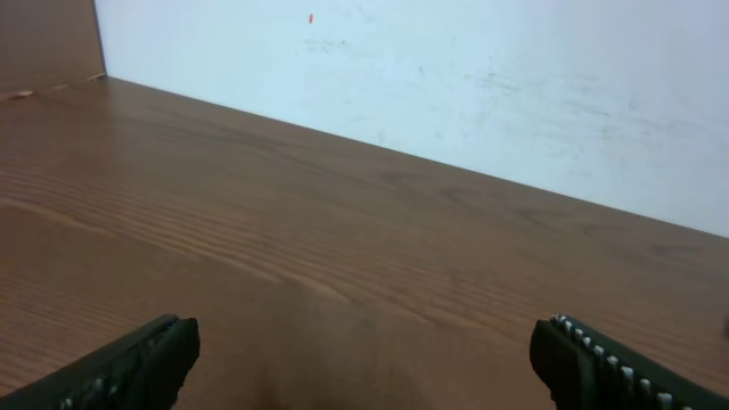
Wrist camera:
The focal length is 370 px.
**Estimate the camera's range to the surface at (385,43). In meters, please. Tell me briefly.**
The surface at (385,43) lies at roughly 0.541 meters from the camera.

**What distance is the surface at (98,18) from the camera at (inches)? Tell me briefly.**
The surface at (98,18) lies at roughly 23.0 inches from the camera.

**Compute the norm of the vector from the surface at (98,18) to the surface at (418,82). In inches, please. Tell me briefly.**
The surface at (98,18) and the surface at (418,82) sit about 20.4 inches from each other.

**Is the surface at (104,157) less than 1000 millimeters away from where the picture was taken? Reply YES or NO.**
YES

